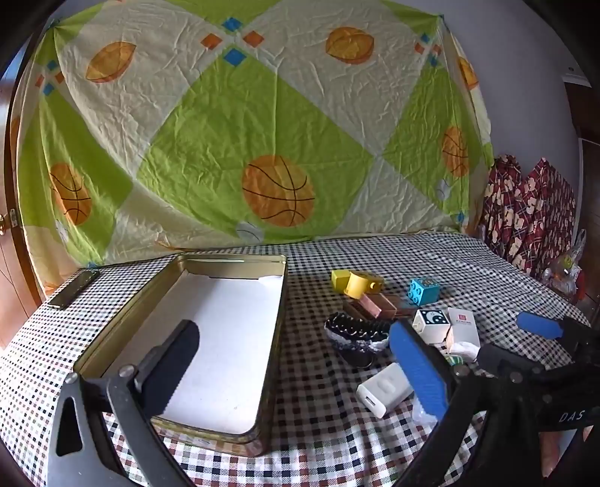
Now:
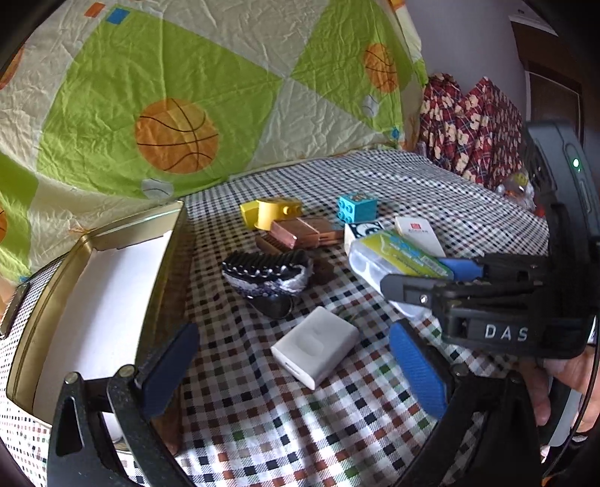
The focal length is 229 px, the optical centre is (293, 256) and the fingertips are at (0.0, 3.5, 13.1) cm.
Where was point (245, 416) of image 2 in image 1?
[326, 431]
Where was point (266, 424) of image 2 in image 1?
[340, 438]
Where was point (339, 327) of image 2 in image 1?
[404, 379]
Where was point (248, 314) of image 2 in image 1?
[336, 361]
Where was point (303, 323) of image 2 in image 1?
[383, 371]
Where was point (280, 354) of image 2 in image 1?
[366, 390]
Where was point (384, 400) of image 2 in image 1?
[423, 433]
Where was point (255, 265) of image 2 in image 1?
[354, 327]
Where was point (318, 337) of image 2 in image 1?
[392, 382]
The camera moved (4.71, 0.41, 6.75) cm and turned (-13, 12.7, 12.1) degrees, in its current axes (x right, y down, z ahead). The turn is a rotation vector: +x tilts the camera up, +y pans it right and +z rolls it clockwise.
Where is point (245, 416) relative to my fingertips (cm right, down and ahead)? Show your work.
In image 1: (326, 431)
Lens distortion: too large to triangulate
Estimated depth: about 11.5 cm
Right of the camera: about -3.0 cm
Down from the camera: about 10.0 cm
Offset = (right, down, depth) - fingertips = (-3.0, 10.0, 11.5) - (0.0, 3.5, 13.1) = (-3.0, 6.5, -1.6) cm
Between the fingers? no
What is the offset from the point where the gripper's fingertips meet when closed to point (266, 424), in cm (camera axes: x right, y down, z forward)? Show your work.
In image 1: (340, 438)
Lens distortion: too large to triangulate
Estimated depth: about 11.1 cm
Right of the camera: about -1.6 cm
Down from the camera: about 10.2 cm
Offset = (right, down, depth) - fingertips = (-1.6, 10.2, 11.1) - (0.0, 3.5, 13.1) = (-1.6, 6.7, -2.0) cm
Between the fingers? no
